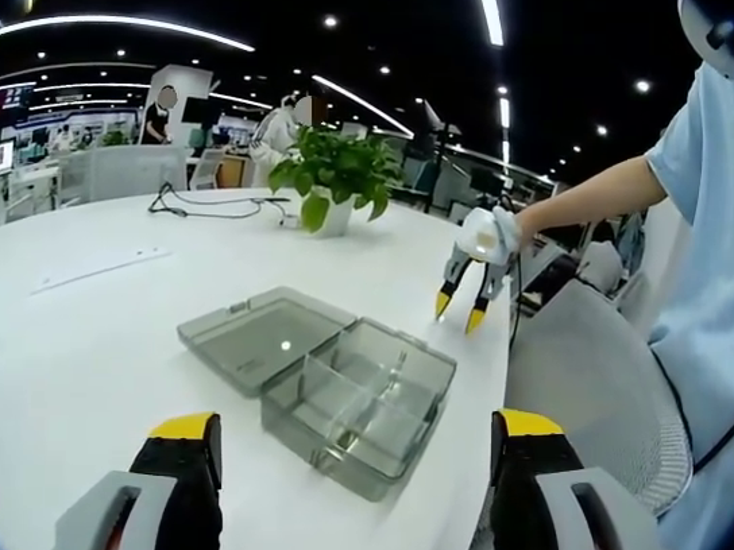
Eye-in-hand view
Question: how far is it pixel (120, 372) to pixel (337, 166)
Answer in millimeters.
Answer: 618 mm

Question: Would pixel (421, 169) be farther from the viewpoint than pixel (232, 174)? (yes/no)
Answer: no

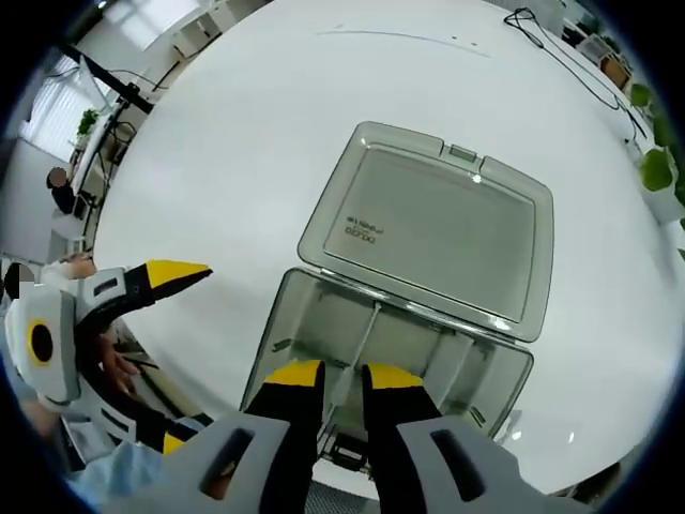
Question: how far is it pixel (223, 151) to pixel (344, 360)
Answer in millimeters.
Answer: 254 mm

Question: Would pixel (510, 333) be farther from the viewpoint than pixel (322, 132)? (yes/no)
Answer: no

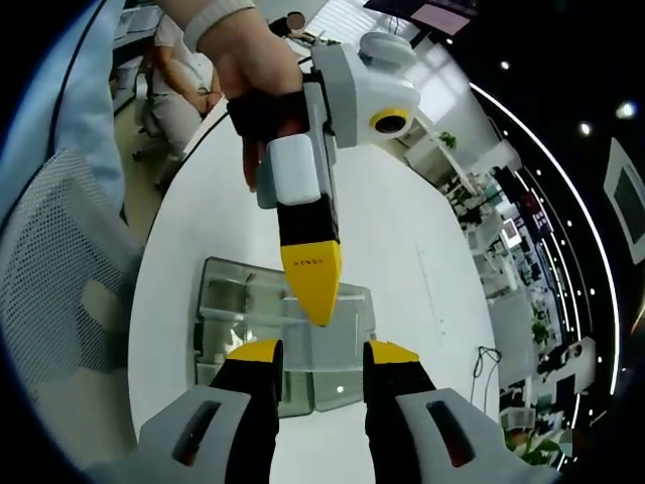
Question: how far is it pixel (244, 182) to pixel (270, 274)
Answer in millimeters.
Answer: 177 mm

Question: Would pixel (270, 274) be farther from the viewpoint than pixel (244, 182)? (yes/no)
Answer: no

